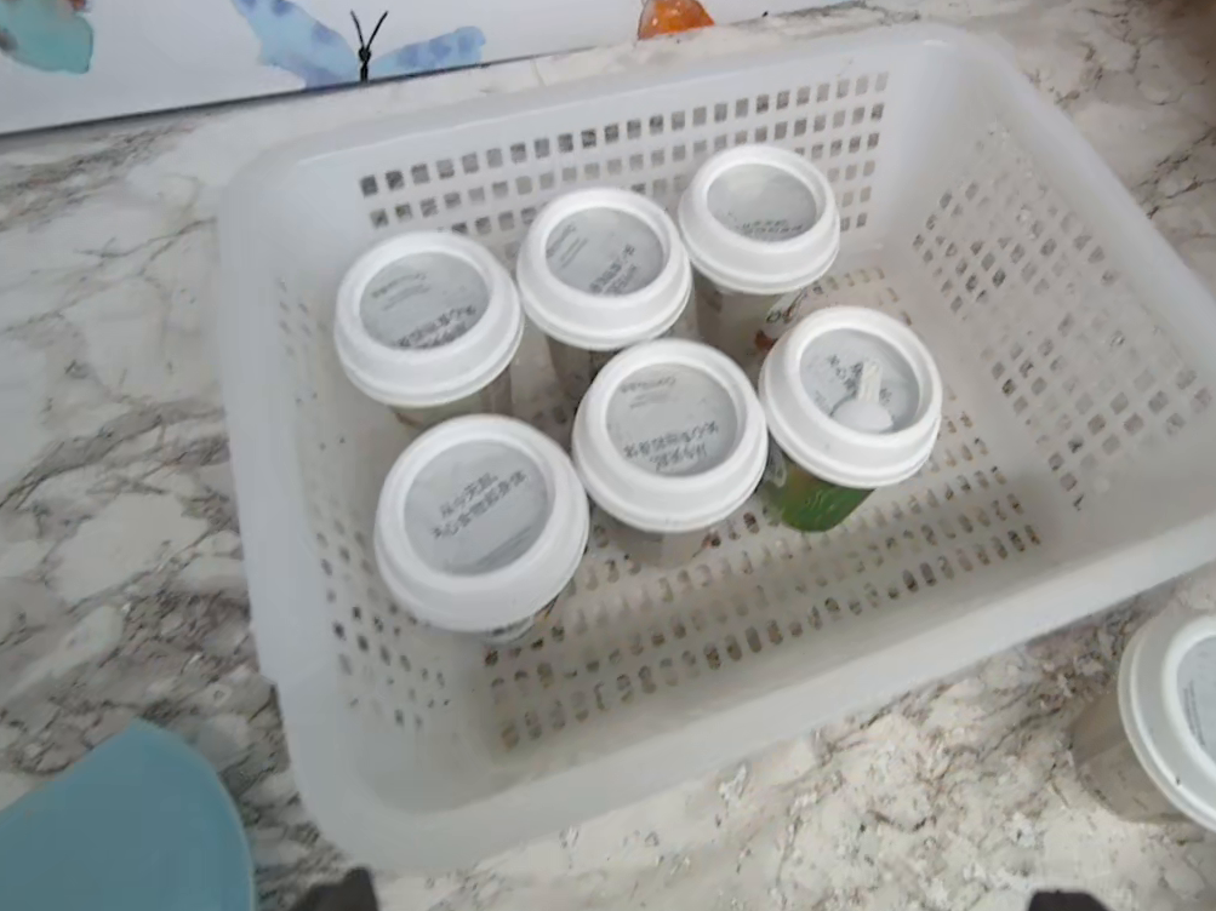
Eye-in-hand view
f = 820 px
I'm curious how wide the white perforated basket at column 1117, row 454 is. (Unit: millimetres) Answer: About 346 mm.
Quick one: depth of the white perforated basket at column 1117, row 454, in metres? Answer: About 0.332 m.
